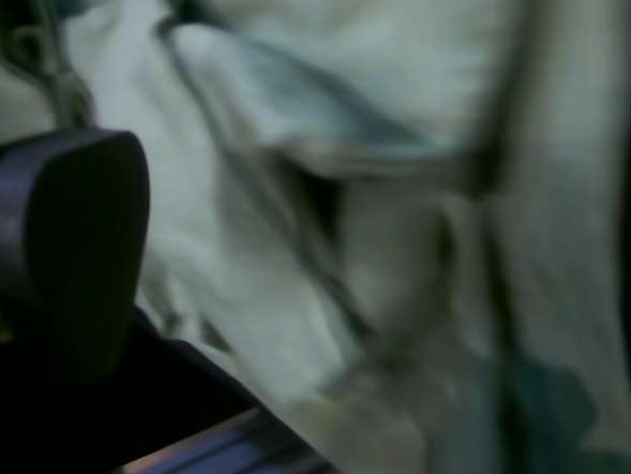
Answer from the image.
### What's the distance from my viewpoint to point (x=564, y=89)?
10.8 cm.

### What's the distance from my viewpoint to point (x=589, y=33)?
10.3 cm.

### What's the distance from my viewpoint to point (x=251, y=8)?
17.5 cm.

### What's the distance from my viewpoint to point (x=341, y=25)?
14.7 cm.

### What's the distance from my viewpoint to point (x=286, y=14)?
16.4 cm.

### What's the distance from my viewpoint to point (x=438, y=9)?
12.1 cm.

